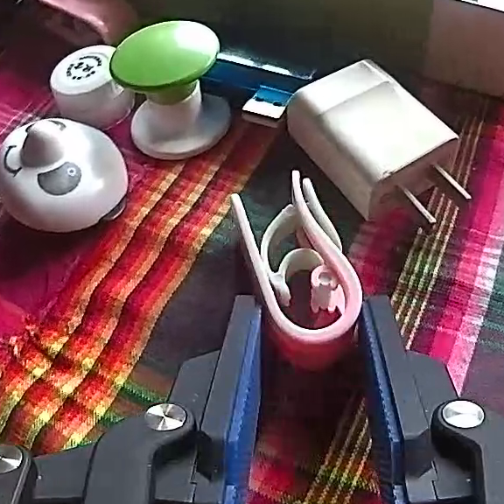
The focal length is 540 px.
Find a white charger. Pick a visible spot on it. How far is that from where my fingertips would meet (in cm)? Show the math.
Where the fingertips would meet: at (310, 326), depth ≈ 12.9 cm
White charger: at (384, 149), depth ≈ 14.0 cm
Ahead = object depth - fingertip depth = 14.0 - 12.9 = 1.1 cm
Right of the fingertips ≈ 2.0 cm
Down from the fingertips ≈ -4.4 cm
Total distance = √(ahead² + right² + down²) = √(1.1² + 2.0² + (-4.4)²) = 5.0 cm
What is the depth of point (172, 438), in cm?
7.1
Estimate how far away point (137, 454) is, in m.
0.067
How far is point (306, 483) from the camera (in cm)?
10.5
